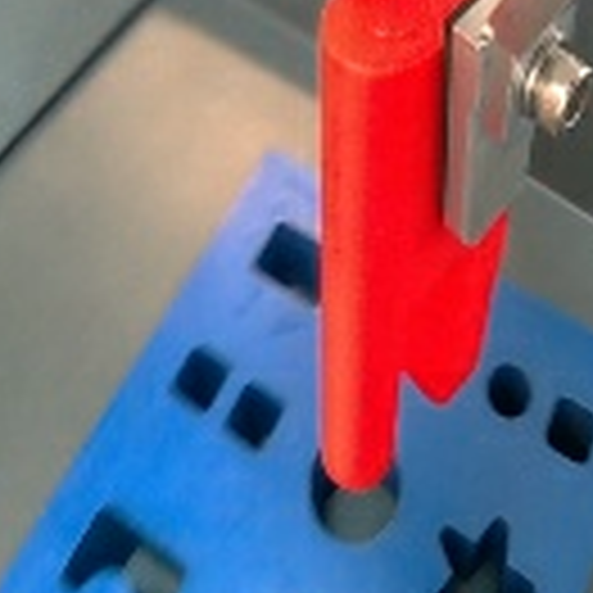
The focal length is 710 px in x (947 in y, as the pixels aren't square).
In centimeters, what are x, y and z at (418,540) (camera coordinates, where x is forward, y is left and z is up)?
(30.9, -5.5, -8.2)

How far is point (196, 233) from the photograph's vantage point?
455 millimetres

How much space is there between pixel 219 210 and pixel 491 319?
19.0 centimetres

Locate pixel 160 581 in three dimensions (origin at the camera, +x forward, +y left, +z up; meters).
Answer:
(0.355, 0.065, -0.104)

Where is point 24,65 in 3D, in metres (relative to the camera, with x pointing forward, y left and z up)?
(0.504, 0.181, 0.117)

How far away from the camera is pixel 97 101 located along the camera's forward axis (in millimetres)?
511

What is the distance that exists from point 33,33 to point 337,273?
0.425m

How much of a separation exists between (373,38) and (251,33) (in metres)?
0.421

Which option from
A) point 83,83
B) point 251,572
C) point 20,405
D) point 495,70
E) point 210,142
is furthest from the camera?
point 83,83

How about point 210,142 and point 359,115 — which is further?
point 210,142

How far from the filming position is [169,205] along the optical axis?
46.6cm

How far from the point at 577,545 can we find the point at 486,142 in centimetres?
22.1

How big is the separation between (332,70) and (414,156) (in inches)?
0.75

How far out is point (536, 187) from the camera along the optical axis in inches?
17.30

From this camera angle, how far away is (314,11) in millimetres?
501

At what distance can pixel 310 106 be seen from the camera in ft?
1.603

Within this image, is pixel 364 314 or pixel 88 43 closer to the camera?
pixel 364 314

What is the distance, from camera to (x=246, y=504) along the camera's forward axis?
32.8 centimetres

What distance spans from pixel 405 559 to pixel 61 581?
5.95 inches

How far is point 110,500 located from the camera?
13.27 inches

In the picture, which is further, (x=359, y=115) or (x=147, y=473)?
(x=147, y=473)

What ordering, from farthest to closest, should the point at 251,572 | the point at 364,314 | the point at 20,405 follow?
the point at 20,405
the point at 251,572
the point at 364,314

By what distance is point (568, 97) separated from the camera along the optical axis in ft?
0.364
